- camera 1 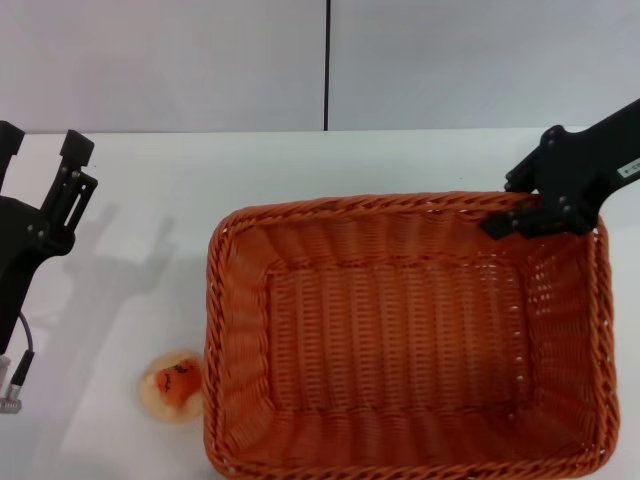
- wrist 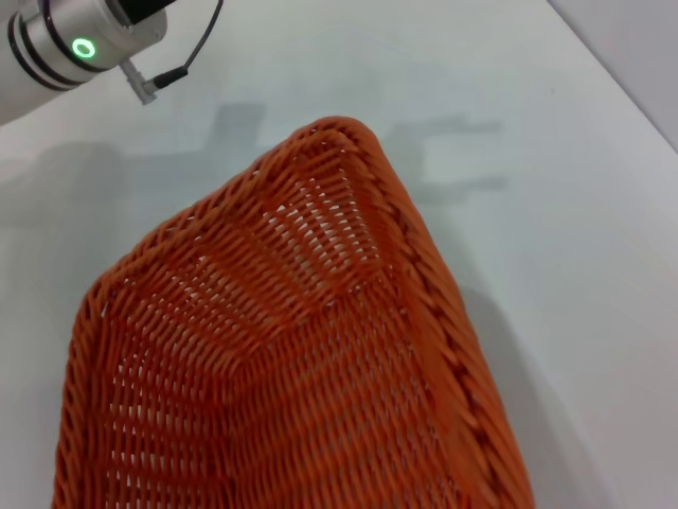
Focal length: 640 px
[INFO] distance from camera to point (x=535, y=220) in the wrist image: 0.464 meters
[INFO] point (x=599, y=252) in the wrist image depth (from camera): 0.444 meters
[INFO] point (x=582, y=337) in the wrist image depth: 0.402 meters
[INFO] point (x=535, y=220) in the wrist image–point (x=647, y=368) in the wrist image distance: 0.128 meters
